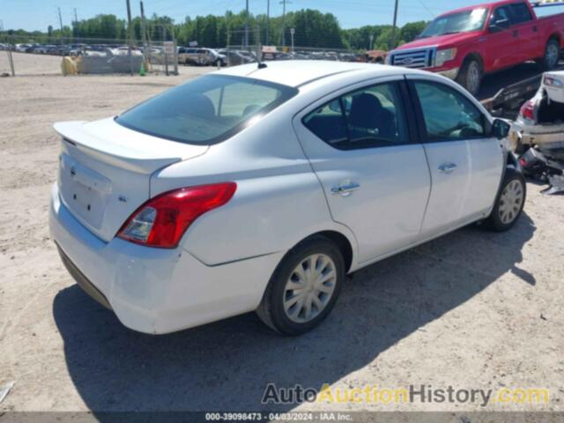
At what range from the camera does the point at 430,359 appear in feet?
9.94

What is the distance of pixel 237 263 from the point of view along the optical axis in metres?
2.64

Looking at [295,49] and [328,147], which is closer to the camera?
[328,147]

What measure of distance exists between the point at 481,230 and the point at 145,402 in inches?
149

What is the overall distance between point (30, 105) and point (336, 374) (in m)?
13.5

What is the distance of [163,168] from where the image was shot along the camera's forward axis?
2.50 m

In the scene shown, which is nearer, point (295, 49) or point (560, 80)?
point (560, 80)

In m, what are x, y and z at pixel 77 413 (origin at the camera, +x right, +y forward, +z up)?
(-1.07, 2.53, -1.06)

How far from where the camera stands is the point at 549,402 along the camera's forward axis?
271 cm

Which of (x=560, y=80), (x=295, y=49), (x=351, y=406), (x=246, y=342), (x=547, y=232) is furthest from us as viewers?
(x=295, y=49)

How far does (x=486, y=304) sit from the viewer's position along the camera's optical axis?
3.65m

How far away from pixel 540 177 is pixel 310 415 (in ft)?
18.9

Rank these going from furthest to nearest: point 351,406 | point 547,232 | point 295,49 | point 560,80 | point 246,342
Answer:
point 295,49
point 560,80
point 547,232
point 246,342
point 351,406

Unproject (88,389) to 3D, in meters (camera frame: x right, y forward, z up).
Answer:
(-1.08, 2.69, -1.00)

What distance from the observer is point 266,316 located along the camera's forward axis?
2998 mm

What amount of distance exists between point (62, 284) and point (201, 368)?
61.9 inches

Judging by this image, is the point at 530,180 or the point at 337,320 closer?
the point at 337,320

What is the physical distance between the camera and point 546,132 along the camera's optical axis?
683 cm

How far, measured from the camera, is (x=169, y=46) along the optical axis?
31.0 meters

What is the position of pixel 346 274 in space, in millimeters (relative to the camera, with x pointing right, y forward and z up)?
(470, 3488, -457)

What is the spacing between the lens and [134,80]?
2508 centimetres

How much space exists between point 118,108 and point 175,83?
11.9 m

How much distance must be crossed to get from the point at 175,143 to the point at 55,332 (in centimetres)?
153
